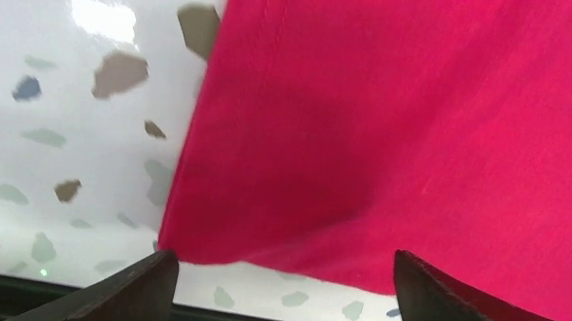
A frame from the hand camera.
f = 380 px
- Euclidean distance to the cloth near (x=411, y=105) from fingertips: 3in
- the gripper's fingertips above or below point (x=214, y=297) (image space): above
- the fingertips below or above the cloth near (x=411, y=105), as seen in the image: below
